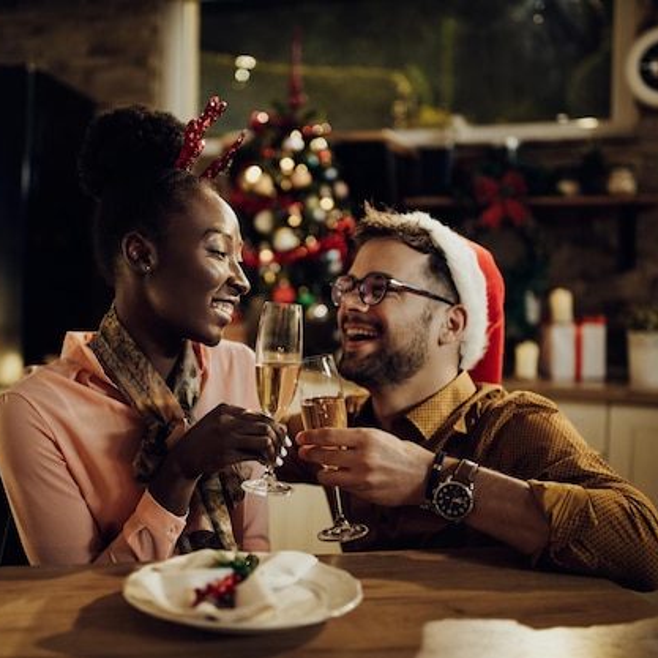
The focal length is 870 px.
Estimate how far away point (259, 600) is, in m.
1.028
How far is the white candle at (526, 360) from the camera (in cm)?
351.0
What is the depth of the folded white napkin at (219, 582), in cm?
105.6
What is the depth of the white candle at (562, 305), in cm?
354.9
